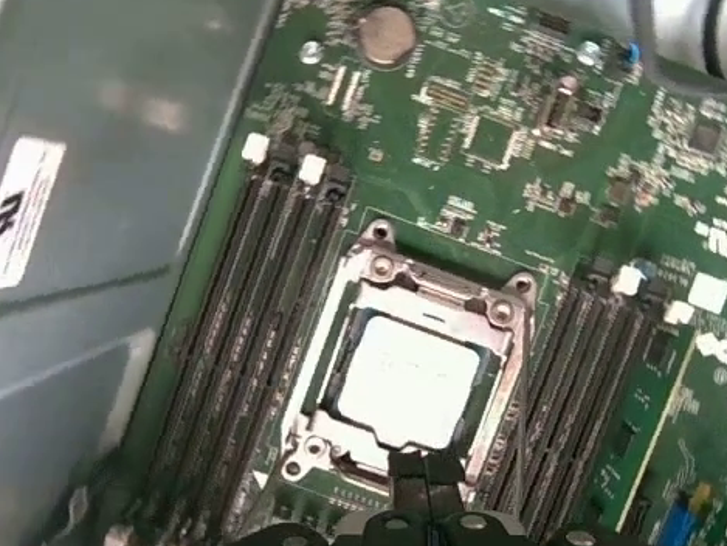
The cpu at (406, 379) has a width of 4.5 centimetres.
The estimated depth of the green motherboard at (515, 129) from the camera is 22.6 centimetres.
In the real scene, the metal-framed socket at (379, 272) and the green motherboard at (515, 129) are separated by 7.3 centimetres, point to point.
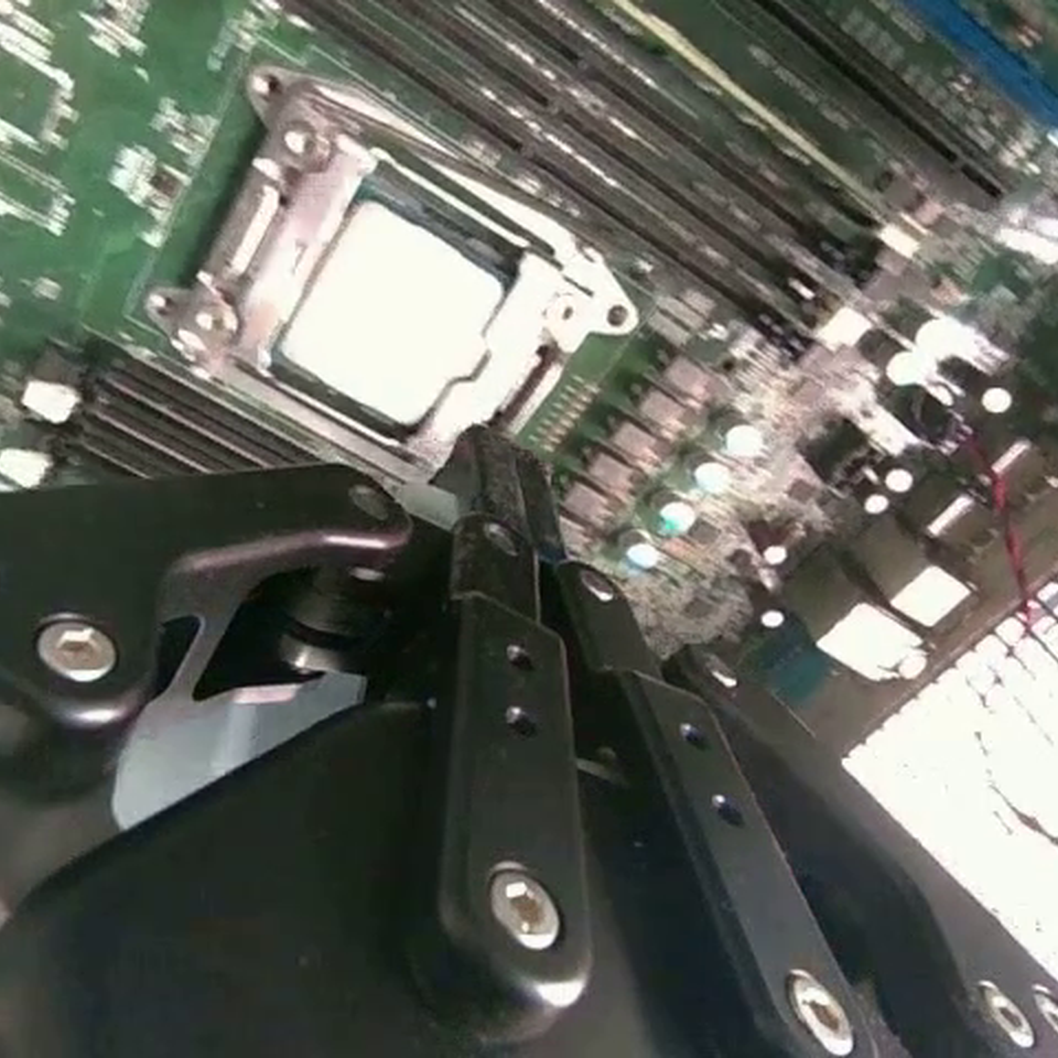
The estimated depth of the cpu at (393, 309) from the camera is 20.4 centimetres.
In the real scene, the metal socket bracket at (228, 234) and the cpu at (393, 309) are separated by 4.1 centimetres, point to point.
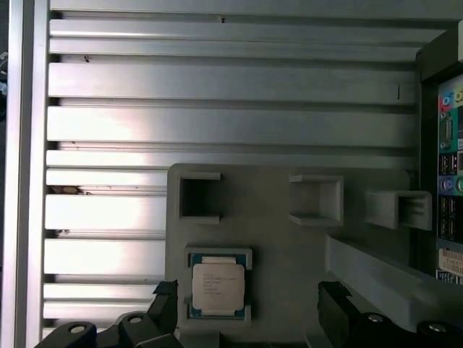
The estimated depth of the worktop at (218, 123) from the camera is 25.8 centimetres.
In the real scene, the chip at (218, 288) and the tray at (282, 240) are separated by 6.9 centimetres, point to point.
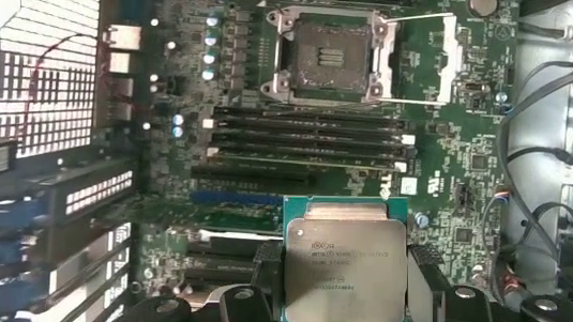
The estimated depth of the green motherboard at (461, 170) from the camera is 33.2 centimetres.
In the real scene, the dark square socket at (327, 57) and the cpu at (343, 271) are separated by 20.3 centimetres, point to point.
